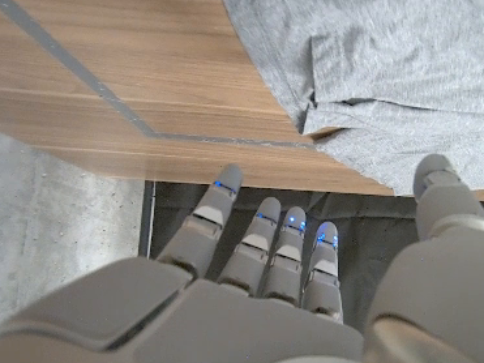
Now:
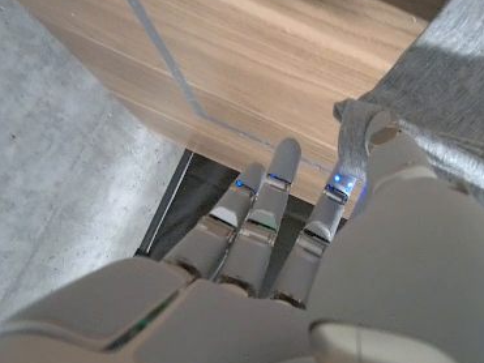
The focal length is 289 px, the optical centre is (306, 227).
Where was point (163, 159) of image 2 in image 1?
[125, 202]
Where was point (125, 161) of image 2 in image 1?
[83, 219]
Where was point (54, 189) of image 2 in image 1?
[8, 284]
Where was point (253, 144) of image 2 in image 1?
[222, 147]
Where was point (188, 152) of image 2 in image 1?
[149, 183]
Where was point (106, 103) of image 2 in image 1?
[34, 162]
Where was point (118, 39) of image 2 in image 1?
[10, 73]
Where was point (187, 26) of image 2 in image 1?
[92, 15]
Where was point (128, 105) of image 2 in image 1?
[61, 154]
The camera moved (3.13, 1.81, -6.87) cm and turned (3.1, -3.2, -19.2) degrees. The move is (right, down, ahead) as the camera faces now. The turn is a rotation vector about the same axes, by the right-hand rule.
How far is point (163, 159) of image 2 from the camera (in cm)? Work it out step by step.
In image 1: (125, 202)
Lens distortion: small, but non-square pixels can throw off triangulation
Depth ≈ 75.4 cm
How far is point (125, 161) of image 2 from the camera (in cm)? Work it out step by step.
In image 1: (83, 219)
Lens distortion: small
With the camera's turn undone = (83, 219) rotated by (-3.1, 3.2, 19.2) degrees = (120, 167)
Shift in y = 167 − 161 = 6 px, too small to triangulate
Depth ≈ 65.4 cm
